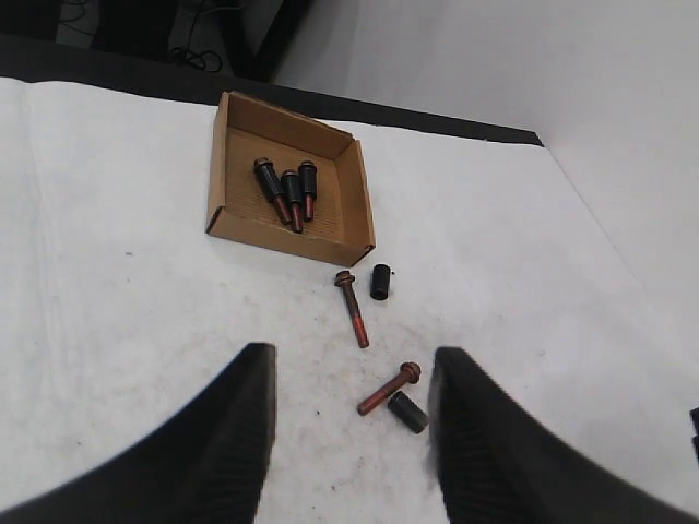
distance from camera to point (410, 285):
56.4 cm
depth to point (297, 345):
45.3 cm
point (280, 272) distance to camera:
48.8 cm
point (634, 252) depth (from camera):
81.5 cm
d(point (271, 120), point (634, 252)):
58.3 cm
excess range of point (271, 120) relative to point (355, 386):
11.2 cm
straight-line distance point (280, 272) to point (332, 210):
11.1 cm
